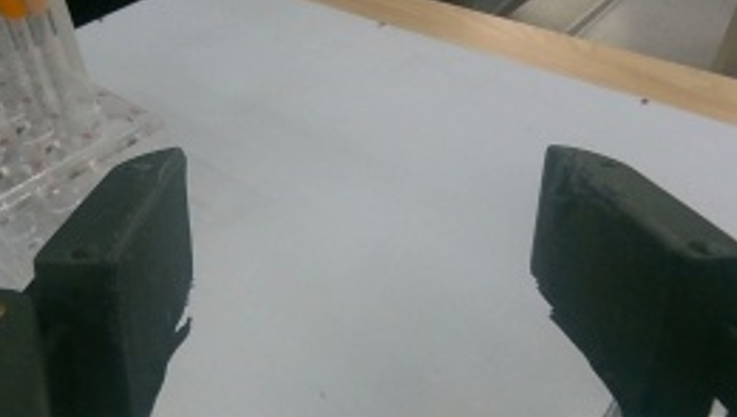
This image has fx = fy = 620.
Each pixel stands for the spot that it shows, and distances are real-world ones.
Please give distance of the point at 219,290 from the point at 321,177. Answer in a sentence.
The real-world distance between the point at 219,290 and the point at 321,177 is approximately 9.3 centimeters.
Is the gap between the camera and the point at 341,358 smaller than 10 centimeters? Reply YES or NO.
NO.
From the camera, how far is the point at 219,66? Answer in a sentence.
From the viewpoint of this photo, the point at 219,66 is 43.4 centimeters away.
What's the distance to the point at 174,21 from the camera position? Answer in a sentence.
Measured from the camera, the point at 174,21 is 49.3 centimeters away.
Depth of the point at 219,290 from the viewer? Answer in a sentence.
The distance from the camera to the point at 219,290 comes out to 28.0 centimeters.
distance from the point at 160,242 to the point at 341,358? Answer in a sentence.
The estimated distance from the point at 341,358 to the point at 160,242 is 17.9 centimeters.
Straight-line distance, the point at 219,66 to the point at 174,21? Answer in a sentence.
A string stretched from the point at 219,66 to the point at 174,21 would measure 9.5 centimeters.
